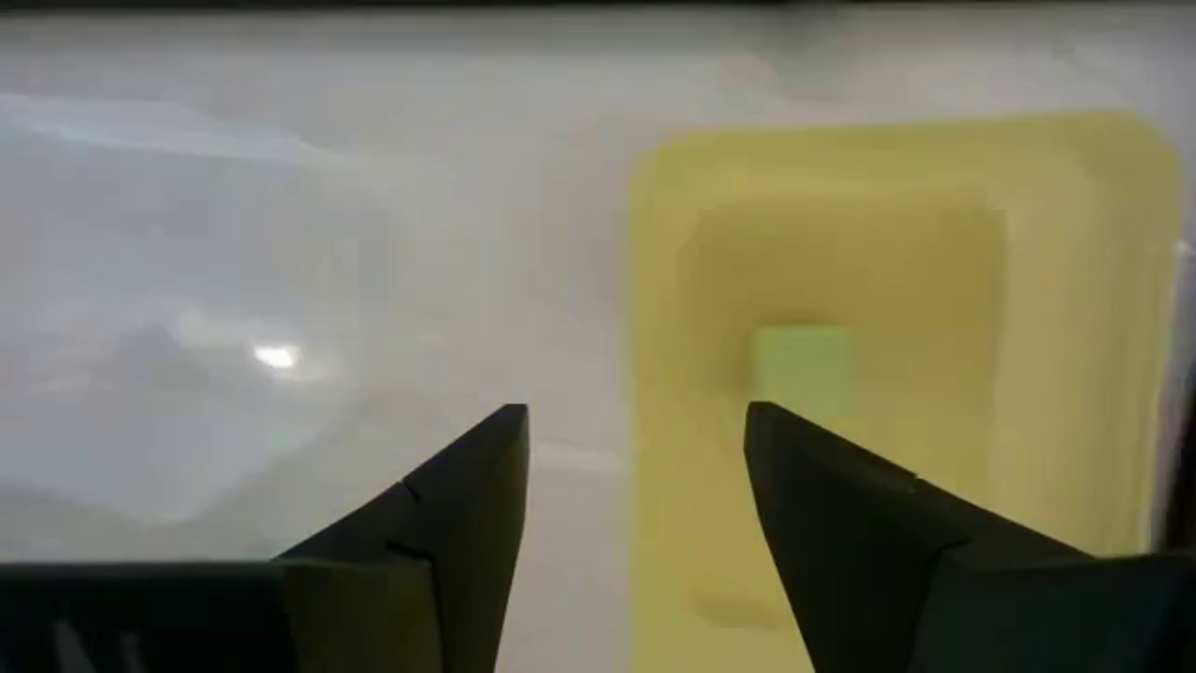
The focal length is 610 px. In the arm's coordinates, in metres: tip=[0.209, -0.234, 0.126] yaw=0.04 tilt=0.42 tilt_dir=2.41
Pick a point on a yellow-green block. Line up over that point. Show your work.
Yellow-green block: pixel (798, 352)
Spot straight below the gripper: (725, 359)
Gap right in the image ~ 0.026 m
Gap up in the image ~ 0.007 m
Image right, in the arm's axes = (cos(yaw), sin(yaw)) = (cos(0.04), sin(0.04)) = (0.999, 0.040)
Image up, in the arm's axes = (-sin(yaw), cos(yaw)) = (-0.040, 0.999)
Move = gap right * image right + gap up * image up = 0.026 * (0.999, 0.040) + 0.007 * (-0.040, 0.999) = (0.026, 0.008) m
Target = tip + move = (0.209, -0.234) + (0.026, 0.008) = (0.235, -0.226) m
Length of the move = sqrt(0.026**2 + 0.008**2) = 0.027 m
Lined up already (within 0.02 m)? 0.027 >= 0.02, so no
